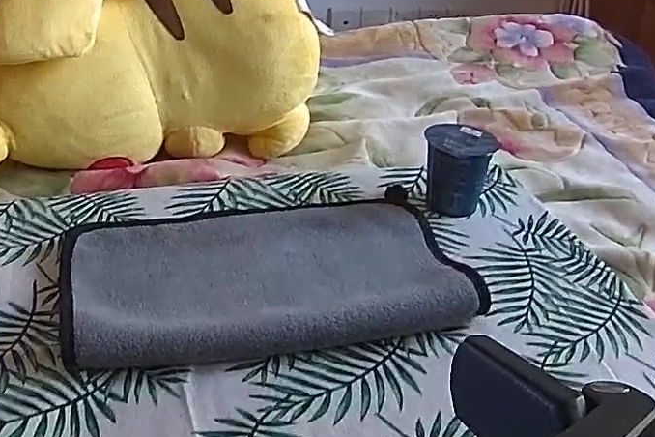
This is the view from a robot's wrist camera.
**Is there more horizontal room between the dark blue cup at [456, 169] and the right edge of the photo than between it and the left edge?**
No.

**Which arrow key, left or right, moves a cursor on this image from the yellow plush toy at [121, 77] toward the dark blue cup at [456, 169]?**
Right.

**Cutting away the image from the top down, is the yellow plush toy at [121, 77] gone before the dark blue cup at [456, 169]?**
Yes.

